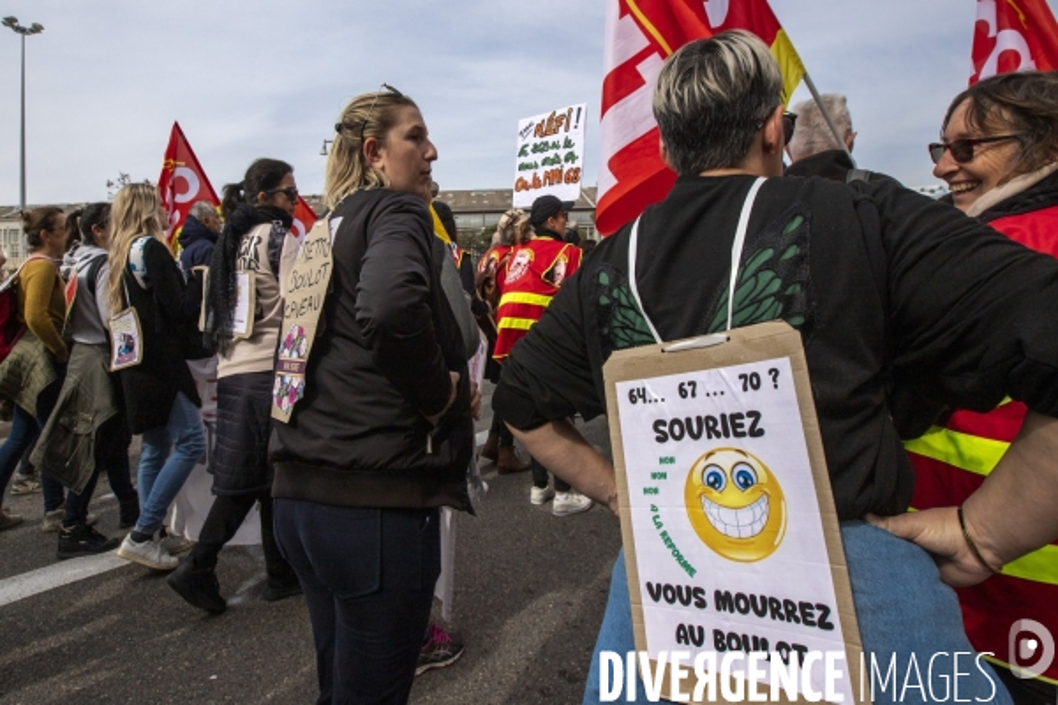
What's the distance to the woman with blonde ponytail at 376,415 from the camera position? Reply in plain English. From the look of it, the woman with blonde ponytail at 376,415 is 6.2 feet from the camera.
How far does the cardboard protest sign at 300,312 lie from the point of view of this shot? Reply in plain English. The camera sees the cardboard protest sign at 300,312 at a depth of 6.7 feet.
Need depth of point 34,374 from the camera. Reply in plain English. Along the camera's viewing axis, point 34,374 is 12.9 feet out.
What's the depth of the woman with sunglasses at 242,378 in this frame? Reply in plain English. The estimated depth of the woman with sunglasses at 242,378 from the camera is 9.5 feet.
